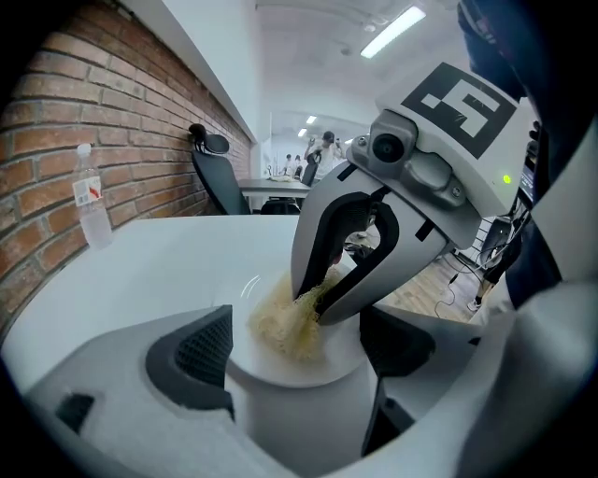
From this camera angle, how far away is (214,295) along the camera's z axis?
0.14 metres

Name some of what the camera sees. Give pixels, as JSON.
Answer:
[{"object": "brick wall", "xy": [84, 121]}]

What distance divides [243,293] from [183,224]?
28.6 cm

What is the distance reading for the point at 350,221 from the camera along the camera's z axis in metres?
0.13

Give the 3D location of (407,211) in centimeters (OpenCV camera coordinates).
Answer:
(8.5, -2.2, 9.4)

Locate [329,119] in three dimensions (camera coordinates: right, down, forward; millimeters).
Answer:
(645, -2597, 2485)

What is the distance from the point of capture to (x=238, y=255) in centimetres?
21.5

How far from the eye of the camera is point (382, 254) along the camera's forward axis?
9.8 centimetres

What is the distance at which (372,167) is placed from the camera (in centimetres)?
10.1

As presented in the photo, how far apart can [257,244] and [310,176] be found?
1.41 metres

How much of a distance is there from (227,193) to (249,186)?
0.39 metres

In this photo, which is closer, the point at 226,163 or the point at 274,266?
the point at 274,266

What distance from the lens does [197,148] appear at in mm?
619

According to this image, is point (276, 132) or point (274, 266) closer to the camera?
point (274, 266)

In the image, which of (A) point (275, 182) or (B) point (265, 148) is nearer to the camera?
(A) point (275, 182)

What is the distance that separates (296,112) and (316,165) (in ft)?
6.42

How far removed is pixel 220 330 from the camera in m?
0.05

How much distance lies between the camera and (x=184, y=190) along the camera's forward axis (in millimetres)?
596
